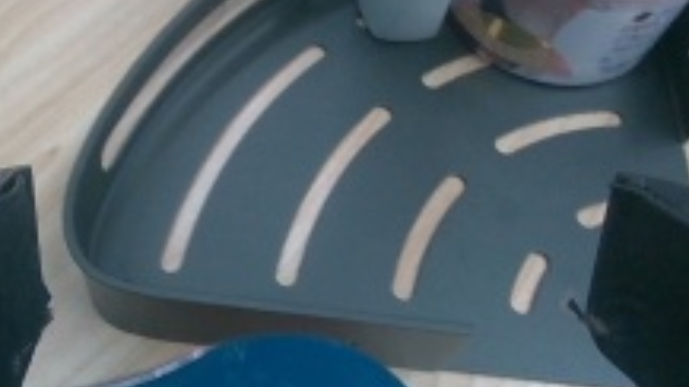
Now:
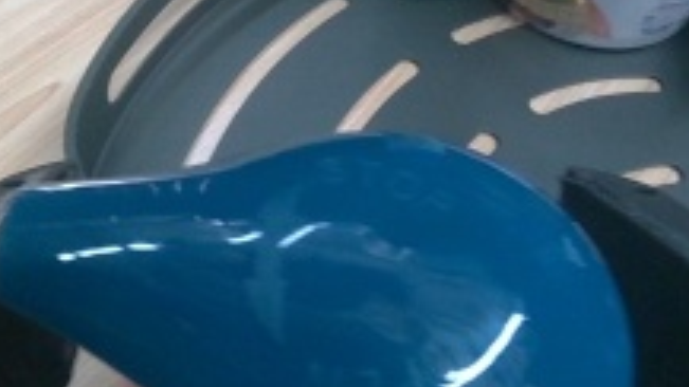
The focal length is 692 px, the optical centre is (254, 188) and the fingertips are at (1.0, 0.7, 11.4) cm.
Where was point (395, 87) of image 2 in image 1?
[368, 135]
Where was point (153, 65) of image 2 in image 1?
[144, 127]
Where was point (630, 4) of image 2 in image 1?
[586, 48]
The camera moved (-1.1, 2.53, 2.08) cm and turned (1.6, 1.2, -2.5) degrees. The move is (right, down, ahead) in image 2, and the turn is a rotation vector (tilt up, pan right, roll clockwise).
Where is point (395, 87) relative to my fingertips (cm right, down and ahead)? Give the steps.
Same point in image 1: (368, 135)
Lens distortion: small
Without the rotation = (368, 135) rotated by (-1.6, -1.2, 2.5) degrees = (355, 159)
Disparity in y = 159 − 87 = 72 px
Pixels from centre = 159 − 188 = -29 px
Depth = (focal length × move down − pixels from centre × move ahead) / disparity = (692 × 2.53 − (-29) × 2.08) / 72 = (1750.76 − (-60.32)) / 72 = 1811.08 / 72 = 25.2 cm
Right of the camera = (x − centre x) × depth / focal length = (395 − 254) × 25.2 / 692 = 5.1 cm
Down from the camera = (y − centre y) × depth / focal length = (87 − 188) × 25.2 / 692 = -3.7 cm
From the fingertips = (right, down, depth) − fingertips = (5.1, -3.7, 25.2) − (1.0, 0.7, 11.4) = (4.1, -4.4, 13.8) cm
If I closed now, would that point be between the fingertips? no
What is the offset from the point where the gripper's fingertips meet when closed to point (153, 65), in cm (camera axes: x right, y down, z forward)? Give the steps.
Same point in image 1: (144, 127)
Lens distortion: small
Without the rotation = (144, 127) rotated by (-1.6, -1.2, 2.5) degrees = (132, 141)
Disparity in y = 141 − 65 = 76 px
Pixels from centre = 141 − 188 = -47 px
Depth = (focal length × move down − pixels from centre × move ahead) / disparity = (692 × 2.53 − (-47) × 2.08) / 76 = (1750.76 − (-97.76)) / 76 = 1848.52 / 76 = 24.3 cm
Right of the camera = (x − centre x) × depth / focal length = (153 − 254) × 24.3 / 692 = -3.5 cm
Down from the camera = (y − centre y) × depth / focal length = (65 − 188) × 24.3 / 692 = -4.3 cm
From the fingertips = (right, down, depth) − fingertips = (-3.5, -4.3, 24.3) − (1.0, 0.7, 11.4) = (-4.5, -5.0, 12.9) cm
If I closed now, would that point be between the fingertips? no
